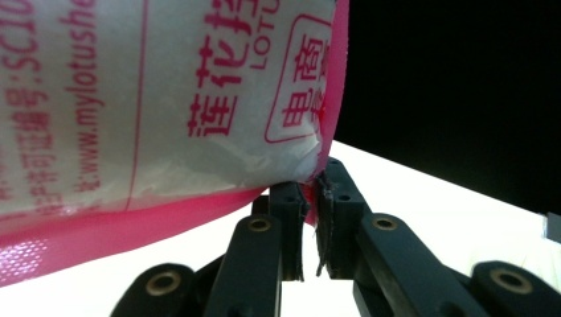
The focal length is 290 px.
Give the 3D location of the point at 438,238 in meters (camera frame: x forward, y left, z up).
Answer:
(0.223, -0.125, -0.063)

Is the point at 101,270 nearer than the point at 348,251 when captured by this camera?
No

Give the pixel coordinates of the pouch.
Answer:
[164,99]

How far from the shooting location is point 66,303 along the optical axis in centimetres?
15.1

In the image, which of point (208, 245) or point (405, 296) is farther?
point (208, 245)

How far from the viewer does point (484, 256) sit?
0.21 m

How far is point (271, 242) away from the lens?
0.216 ft

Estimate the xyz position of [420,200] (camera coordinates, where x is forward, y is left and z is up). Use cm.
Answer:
(26.8, -13.2, -4.0)

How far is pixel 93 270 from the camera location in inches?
6.72

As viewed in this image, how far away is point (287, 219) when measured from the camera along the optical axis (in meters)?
0.08

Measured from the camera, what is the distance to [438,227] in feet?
0.77

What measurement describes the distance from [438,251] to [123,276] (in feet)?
0.70

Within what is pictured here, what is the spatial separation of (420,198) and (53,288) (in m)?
0.28

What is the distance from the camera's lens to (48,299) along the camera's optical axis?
0.501 ft

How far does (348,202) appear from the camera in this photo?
77 millimetres

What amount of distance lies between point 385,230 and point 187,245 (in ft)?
0.52

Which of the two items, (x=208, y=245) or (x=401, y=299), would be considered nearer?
(x=401, y=299)

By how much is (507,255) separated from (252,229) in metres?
0.23
